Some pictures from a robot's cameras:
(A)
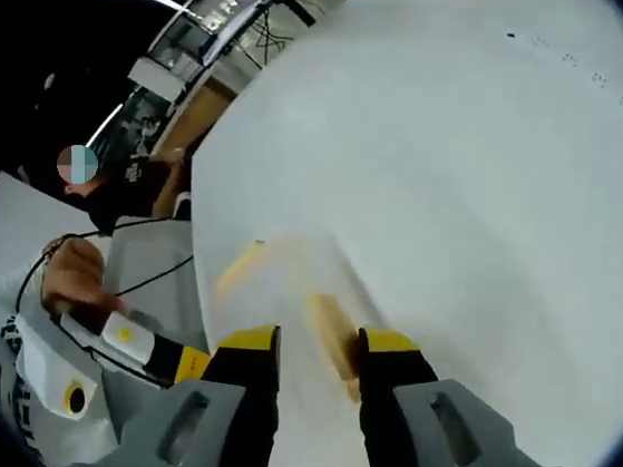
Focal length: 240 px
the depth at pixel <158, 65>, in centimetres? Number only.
332.5
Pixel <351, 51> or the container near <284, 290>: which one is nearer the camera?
container near <284, 290>
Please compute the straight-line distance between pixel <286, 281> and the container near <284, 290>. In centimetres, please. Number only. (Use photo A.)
1.0
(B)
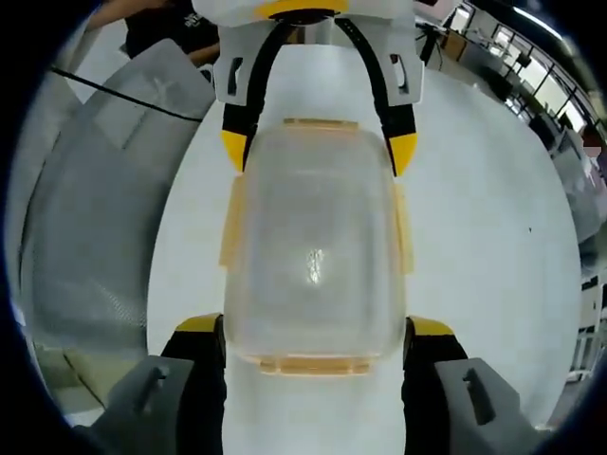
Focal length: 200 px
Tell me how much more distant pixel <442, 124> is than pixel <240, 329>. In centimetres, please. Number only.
16.4
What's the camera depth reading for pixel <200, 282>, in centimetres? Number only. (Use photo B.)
17.7
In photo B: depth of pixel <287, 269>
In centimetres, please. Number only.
11.2
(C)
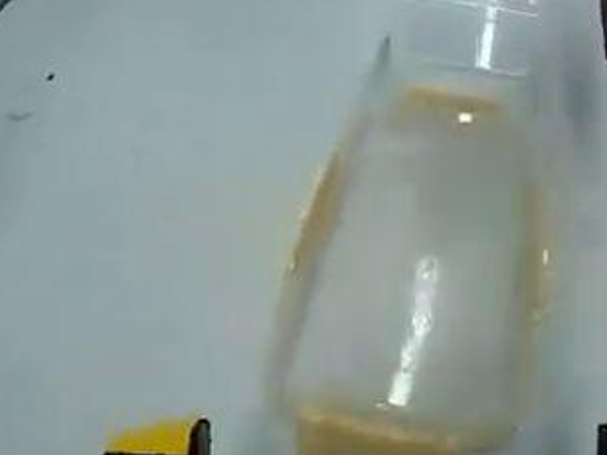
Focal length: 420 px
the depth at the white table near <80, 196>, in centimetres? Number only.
26.6
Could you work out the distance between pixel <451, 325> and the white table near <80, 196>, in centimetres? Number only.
25.2
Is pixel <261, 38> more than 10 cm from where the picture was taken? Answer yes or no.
Yes.
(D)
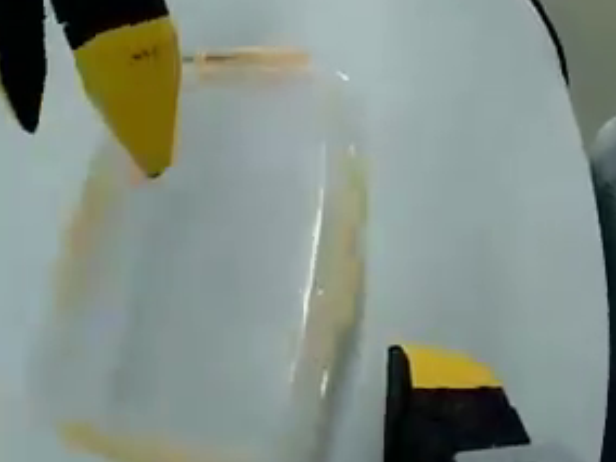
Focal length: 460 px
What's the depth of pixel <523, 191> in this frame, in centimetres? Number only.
24.0
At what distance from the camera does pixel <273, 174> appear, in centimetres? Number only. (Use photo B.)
13.1
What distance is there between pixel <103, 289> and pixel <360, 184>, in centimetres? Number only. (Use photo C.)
15.8
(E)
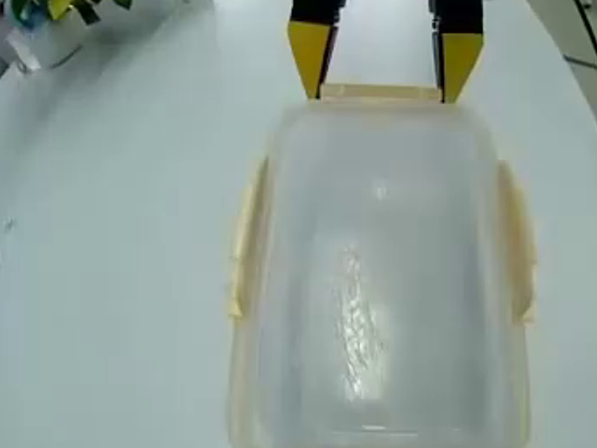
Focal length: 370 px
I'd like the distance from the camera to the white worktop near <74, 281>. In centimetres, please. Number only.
27.7
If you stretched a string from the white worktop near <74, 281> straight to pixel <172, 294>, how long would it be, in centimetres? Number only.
11.3
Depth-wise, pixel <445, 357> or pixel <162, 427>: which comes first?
pixel <445, 357>
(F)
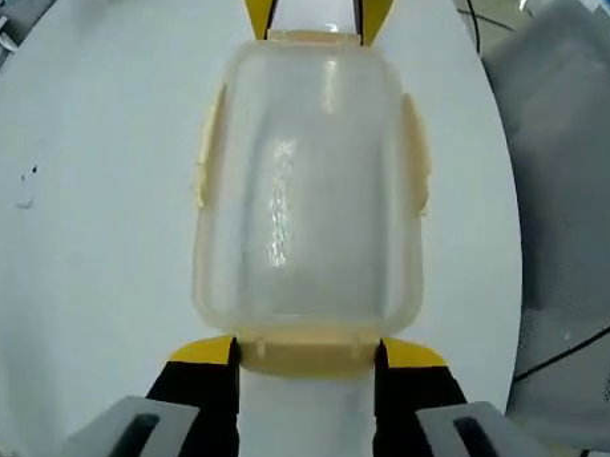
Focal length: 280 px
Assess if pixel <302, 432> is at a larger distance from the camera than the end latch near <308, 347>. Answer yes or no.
Yes.
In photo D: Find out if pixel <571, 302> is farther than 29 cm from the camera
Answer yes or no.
No.
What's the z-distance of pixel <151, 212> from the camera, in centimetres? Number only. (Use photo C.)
24.0
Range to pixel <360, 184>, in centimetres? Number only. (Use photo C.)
21.8
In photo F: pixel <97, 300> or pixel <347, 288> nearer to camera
pixel <347, 288>
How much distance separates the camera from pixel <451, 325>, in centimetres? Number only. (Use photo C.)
16.9
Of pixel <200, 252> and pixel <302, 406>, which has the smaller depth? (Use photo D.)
pixel <302, 406>
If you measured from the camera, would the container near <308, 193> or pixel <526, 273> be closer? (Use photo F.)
container near <308, 193>
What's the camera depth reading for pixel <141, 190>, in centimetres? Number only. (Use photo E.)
30.5
